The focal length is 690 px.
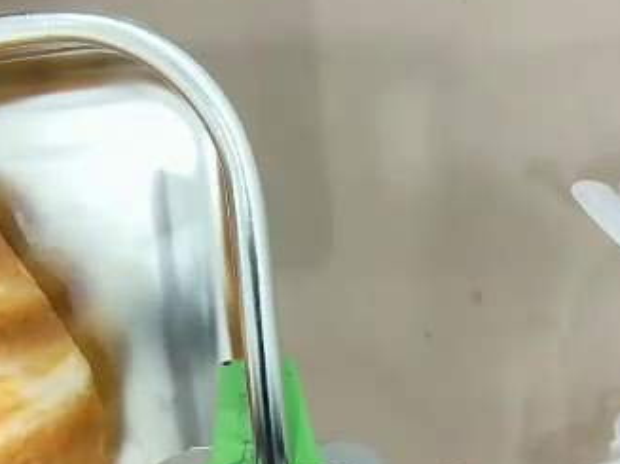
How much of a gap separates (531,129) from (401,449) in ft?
0.493

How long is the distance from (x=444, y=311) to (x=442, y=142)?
7.1cm

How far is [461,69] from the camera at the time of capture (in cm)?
27.3

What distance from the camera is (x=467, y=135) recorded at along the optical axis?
0.277 m

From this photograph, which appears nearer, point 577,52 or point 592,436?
point 577,52

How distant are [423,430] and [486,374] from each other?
0.123 feet

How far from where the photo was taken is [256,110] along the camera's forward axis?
0.280 metres

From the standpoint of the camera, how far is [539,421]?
0.291 m

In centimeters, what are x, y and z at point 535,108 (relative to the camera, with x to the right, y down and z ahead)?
(9.3, -5.1, 27.3)

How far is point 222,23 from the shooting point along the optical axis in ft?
0.906

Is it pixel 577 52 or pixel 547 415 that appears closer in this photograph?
pixel 577 52

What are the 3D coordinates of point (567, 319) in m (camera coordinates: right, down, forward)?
(0.112, 0.037, 0.284)

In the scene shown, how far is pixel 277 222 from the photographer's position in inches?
11.26

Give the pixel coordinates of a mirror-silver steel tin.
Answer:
[162,249]

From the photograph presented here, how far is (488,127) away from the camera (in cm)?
27.6

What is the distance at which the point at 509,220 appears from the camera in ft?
0.919

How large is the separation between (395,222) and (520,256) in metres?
0.055
